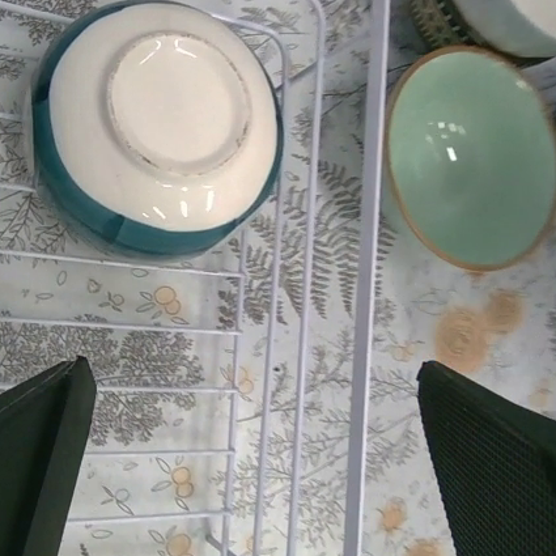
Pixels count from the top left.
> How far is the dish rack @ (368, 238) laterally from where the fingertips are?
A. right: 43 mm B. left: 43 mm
A
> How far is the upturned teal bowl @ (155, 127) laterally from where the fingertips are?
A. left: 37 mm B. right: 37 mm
A
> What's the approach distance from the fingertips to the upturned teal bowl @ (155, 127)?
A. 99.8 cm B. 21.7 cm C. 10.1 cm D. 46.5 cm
C
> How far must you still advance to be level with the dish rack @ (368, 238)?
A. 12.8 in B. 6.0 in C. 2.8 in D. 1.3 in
C
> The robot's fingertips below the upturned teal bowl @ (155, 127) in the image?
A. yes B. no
A
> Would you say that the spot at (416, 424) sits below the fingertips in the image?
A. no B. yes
B
